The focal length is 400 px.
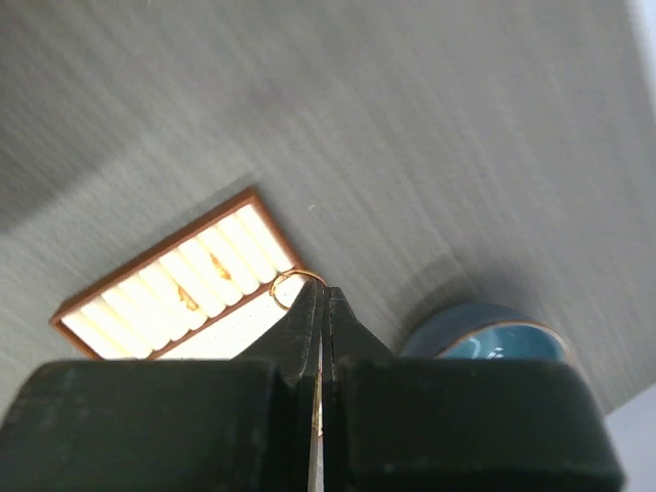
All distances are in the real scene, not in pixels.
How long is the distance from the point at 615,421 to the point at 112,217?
574mm

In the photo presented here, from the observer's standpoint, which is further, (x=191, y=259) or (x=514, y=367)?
(x=191, y=259)

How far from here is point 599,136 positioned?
315 millimetres

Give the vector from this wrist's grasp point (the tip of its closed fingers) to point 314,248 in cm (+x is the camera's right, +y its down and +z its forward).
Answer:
(-0.9, -1.6, 15.0)

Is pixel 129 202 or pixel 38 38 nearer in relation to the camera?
pixel 38 38

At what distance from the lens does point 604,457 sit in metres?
0.030

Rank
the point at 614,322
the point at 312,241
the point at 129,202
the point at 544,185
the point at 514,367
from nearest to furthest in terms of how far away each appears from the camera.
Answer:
the point at 514,367
the point at 129,202
the point at 312,241
the point at 544,185
the point at 614,322

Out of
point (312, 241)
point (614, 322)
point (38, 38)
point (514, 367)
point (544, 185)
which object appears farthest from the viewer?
point (614, 322)

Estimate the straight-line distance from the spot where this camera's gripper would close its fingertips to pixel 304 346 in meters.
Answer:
0.063

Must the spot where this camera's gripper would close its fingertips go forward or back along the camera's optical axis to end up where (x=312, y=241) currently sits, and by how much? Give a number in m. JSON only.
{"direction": "forward", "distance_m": 0.148}

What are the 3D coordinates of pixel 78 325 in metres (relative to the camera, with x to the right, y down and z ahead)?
(-0.165, 0.053, 0.262)

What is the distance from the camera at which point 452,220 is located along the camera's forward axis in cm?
31.6

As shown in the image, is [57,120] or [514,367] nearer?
[514,367]

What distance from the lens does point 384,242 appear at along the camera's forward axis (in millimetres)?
311

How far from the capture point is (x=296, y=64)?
9.80 inches

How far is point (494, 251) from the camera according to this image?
1.103ft

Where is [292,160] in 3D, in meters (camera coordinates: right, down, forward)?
(-0.025, -0.057, 0.271)

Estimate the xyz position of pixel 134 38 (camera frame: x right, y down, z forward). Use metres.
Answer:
(-0.111, -0.118, 0.226)

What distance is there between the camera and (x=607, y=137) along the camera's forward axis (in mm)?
317

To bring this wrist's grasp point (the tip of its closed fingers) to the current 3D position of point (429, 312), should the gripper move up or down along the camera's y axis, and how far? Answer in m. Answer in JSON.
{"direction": "down", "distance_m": 0.040}

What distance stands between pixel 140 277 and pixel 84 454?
0.250m

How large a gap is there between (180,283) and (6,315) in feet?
0.406

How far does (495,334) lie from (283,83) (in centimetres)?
26.2

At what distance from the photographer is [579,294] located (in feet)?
1.238

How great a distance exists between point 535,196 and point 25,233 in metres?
0.369

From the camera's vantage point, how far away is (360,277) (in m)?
0.318

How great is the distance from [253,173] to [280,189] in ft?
0.068
